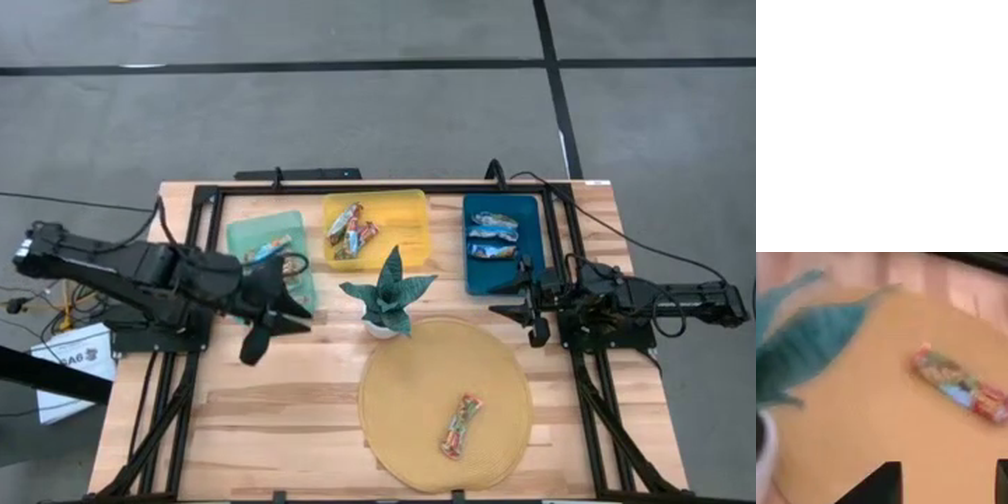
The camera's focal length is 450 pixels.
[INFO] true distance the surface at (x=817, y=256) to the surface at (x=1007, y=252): 32.1 cm
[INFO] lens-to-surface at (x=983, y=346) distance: 59.3 cm
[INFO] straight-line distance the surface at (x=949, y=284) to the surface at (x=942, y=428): 26.5 cm
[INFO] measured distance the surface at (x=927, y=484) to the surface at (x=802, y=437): 13.1 cm
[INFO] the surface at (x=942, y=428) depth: 48.7 cm
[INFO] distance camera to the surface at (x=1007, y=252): 73.9 cm
